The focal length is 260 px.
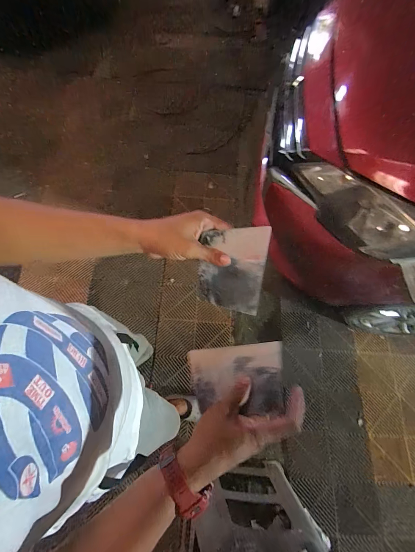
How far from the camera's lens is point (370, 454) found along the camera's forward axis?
1196mm

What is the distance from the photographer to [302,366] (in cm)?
135.9

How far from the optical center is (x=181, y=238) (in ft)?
1.203

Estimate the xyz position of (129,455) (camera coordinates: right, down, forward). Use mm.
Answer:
(-157, 361, 524)

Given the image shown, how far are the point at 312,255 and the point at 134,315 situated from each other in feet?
3.193

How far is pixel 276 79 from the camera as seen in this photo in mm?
1278

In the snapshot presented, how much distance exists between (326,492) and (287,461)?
7.35 inches

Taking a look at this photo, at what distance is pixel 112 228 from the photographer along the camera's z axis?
36.5 centimetres

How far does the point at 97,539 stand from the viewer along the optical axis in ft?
0.922

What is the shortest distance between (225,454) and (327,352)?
1217mm

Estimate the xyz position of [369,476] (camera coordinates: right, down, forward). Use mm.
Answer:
(713, 884, 1149)

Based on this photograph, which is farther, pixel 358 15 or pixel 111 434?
pixel 358 15

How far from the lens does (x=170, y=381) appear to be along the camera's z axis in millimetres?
1327

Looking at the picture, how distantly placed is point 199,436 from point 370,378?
1352 mm

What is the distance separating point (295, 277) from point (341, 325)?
0.390 meters

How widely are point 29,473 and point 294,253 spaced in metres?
1.169

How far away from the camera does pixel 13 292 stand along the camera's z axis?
0.265 m

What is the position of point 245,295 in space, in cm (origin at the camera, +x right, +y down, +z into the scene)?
(6.1, 3.2, 41.9)

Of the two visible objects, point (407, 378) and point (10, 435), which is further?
point (407, 378)

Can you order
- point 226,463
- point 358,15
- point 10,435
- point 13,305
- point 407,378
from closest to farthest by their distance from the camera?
point 10,435 → point 13,305 → point 226,463 → point 358,15 → point 407,378

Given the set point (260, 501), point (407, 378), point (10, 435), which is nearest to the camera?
point (10, 435)

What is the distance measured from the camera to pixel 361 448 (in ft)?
3.961

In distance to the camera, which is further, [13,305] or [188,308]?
[188,308]
